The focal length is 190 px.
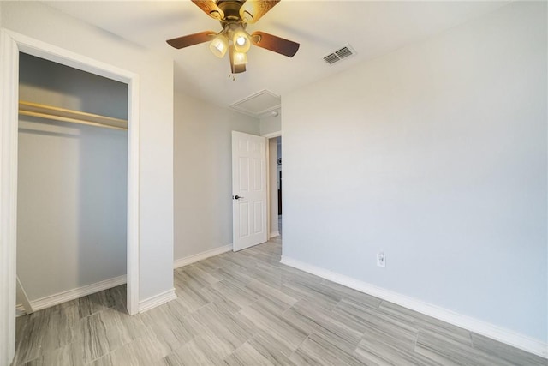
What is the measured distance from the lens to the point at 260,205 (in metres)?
3.70

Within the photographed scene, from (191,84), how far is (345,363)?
3199 mm

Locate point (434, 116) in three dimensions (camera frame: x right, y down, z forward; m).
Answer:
(1.41, -0.59, 1.68)

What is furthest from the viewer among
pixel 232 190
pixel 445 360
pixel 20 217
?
pixel 232 190

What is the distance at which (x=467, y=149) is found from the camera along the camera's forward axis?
60.8 inches

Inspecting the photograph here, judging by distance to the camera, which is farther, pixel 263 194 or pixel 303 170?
pixel 263 194

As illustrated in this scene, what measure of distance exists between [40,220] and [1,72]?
4.31 ft

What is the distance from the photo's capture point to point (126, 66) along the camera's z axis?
1.72 m

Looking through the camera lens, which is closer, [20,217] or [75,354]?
[75,354]

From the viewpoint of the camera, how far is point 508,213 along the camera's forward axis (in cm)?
141

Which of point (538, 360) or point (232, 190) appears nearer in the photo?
point (538, 360)

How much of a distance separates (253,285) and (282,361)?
0.97 meters

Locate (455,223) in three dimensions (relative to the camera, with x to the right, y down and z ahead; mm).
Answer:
(1518, 337, 1603)

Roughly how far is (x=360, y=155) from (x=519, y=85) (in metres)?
1.17

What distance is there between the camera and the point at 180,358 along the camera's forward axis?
1292 millimetres

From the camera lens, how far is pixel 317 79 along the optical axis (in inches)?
95.4

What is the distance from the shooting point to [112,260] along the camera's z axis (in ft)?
7.22

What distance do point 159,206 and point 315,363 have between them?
1807mm

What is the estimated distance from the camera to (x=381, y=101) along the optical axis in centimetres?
197

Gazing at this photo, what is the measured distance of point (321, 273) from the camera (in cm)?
242

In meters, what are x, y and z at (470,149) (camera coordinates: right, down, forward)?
(1.58, -0.27, 1.53)

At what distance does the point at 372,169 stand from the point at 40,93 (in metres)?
3.36

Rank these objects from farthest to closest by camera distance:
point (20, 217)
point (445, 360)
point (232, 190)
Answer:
point (232, 190) > point (20, 217) > point (445, 360)
